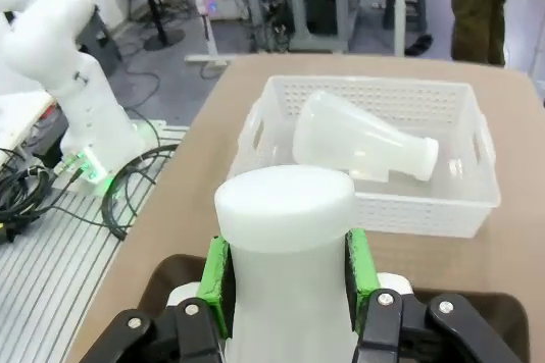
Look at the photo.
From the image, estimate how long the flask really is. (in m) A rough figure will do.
The longest measurement of the flask is around 0.17 m.
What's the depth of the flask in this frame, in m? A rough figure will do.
The distance from the camera to the flask is 0.43 m.
